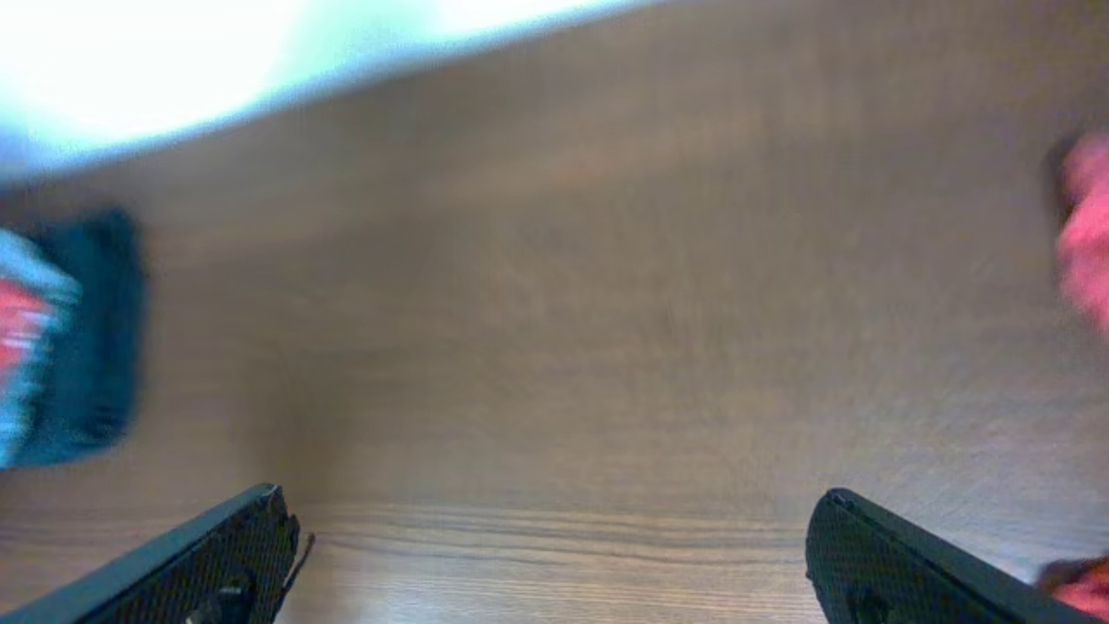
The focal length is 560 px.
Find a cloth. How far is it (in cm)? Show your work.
Location: (82, 409)
Endpoints: (72, 461), (93, 215)
Size in pixels = √((93 − 72)² + (461 − 215)²) = 247 px
Physical size ≈ 23.9 cm
Depth = focal length × physical size / size in pixels = 560 × 23.9 / 247 = 54.2 cm
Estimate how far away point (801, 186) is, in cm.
37.0
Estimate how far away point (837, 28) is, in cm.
37.7
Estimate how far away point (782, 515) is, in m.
0.35
